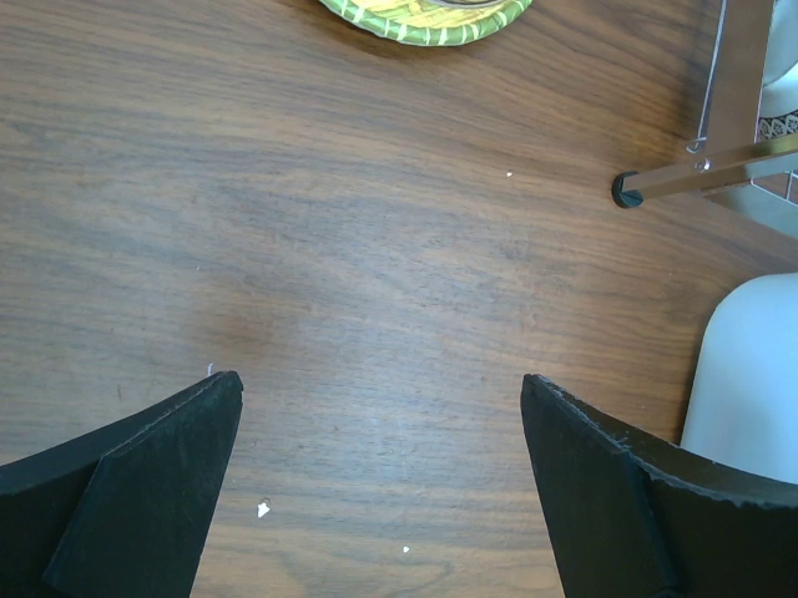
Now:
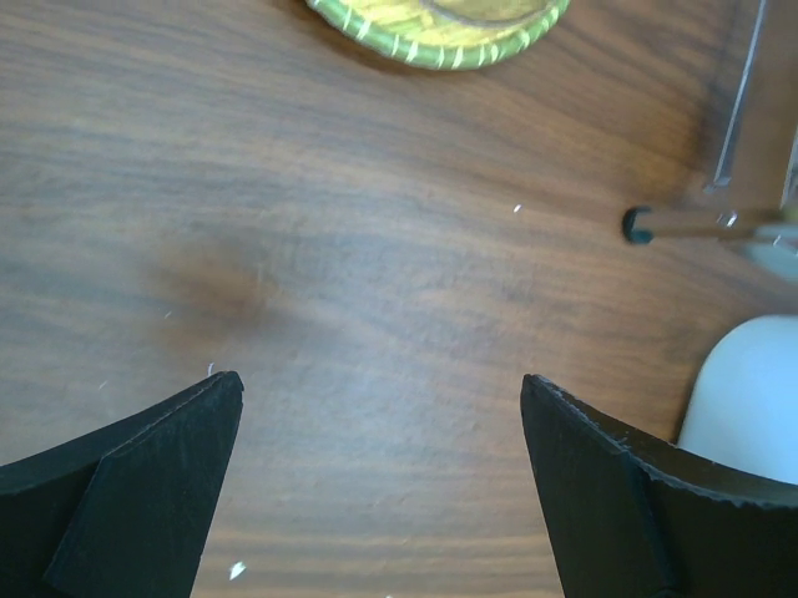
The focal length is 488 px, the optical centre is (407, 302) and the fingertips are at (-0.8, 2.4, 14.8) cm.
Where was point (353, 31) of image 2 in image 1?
[349, 17]
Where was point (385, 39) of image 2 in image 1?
[378, 22]
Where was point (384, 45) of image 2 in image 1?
[377, 27]
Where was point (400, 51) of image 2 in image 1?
[391, 32]
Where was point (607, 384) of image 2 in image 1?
[612, 342]
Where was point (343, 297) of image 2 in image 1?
[352, 253]
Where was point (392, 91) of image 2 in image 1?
[388, 73]
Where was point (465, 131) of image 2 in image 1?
[456, 105]
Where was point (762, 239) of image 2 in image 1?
[740, 182]
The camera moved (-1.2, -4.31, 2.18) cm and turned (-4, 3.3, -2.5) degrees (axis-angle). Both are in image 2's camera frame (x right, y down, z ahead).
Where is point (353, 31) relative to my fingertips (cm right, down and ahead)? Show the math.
Same point in image 1: (349, 17)
Lens distortion: small
Without the rotation = (349, 17) rotated by (4, -3.3, 2.5) degrees = (331, -36)
Shift in y = -36 - 31 = -67 px
Pixels from centre = -36 - 302 = -338 px
Depth = (focal length × move down - pixels from centre × move ahead) / shift = (488 × (-4.31) - (-338) × 2.18) / (-67) = (-2103.28 - (-736.84)) / (-67) = -1366.44 / (-67) = 20.4 cm
Right of the camera = (x - centre x) × depth / focal length = (353 - 407) × 20.4 / 488 = -2.3 cm
Down from the camera = (y - centre y) × depth / focal length = (31 - 302) × 20.4 / 488 = -11.3 cm
Offset = (right, down, depth) - fingertips = (-2.3, -11.3, 20.4) - (-0.8, 2.4, 14.8) = (-1.5, -13.7, 5.6) cm
Is that point where the fingertips would close? no
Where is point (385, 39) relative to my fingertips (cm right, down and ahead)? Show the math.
Same point in image 1: (378, 22)
Lens distortion: small
Without the rotation = (378, 22) rotated by (4, -3.3, 2.5) degrees = (361, -28)
Shift in y = -28 - 39 = -67 px
Pixels from centre = -28 - 302 = -330 px
Depth = (focal length × move down - pixels from centre × move ahead) / shift = (488 × (-4.31) - (-330) × 2.18) / (-67) = (-2103.28 - (-719.4)) / (-67) = -1383.88 / (-67) = 20.7 cm
Right of the camera ≈ -0.9 cm
Down from the camera ≈ -11.4 cm
Offset = (right, down, depth) - fingertips = (-0.9, -11.4, 20.7) - (-0.8, 2.4, 14.8) = (-0.1, -13.8, 5.9) cm
Is that point where the fingertips would close? no
